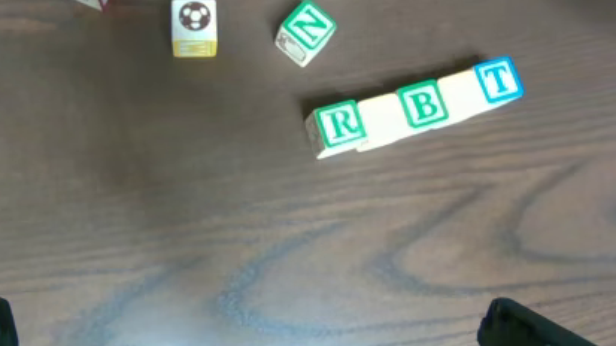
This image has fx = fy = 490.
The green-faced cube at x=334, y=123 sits 32.1 centimeters from the camera.
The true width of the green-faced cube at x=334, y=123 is 3.7 centimeters.
